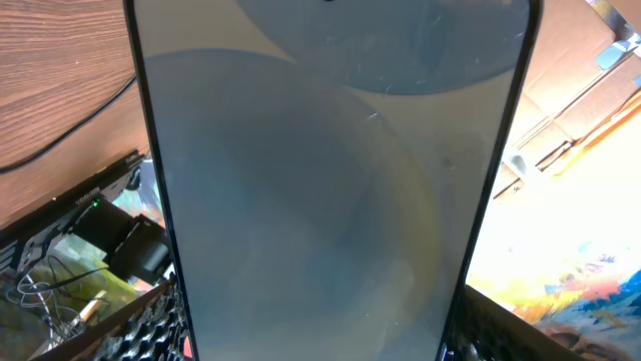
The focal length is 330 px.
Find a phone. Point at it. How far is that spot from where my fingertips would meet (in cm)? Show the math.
Where the fingertips would meet: at (318, 296), depth: about 9.5 cm
Phone: at (331, 105), depth: about 6.8 cm
Forward = object depth - fingertip depth = 6.8 - 9.5 = -2.7 cm
Right of the fingertips: about 0.3 cm
Down from the fingertips: about -4.9 cm
Distance = sqrt(forward^2 + right^2 + down^2) = sqrt((-2.7)^2 + 0.3^2 + (-4.9)^2) = 5.6 cm
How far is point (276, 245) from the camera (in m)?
0.082
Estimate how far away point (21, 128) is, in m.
0.294
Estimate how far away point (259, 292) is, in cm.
8.8
